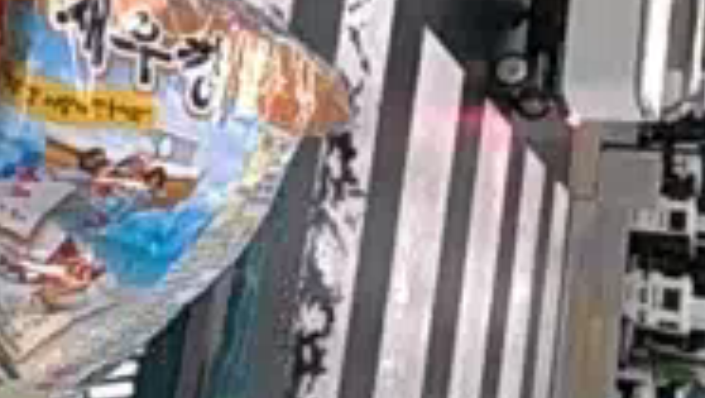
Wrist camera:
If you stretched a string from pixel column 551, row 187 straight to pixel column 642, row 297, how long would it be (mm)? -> 3394 mm
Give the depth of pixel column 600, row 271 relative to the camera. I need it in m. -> 7.109 m
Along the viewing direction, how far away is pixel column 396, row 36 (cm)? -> 300.1 cm
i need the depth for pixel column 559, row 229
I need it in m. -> 5.986 m
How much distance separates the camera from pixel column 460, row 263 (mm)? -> 3942 mm
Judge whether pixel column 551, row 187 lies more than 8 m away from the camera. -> No
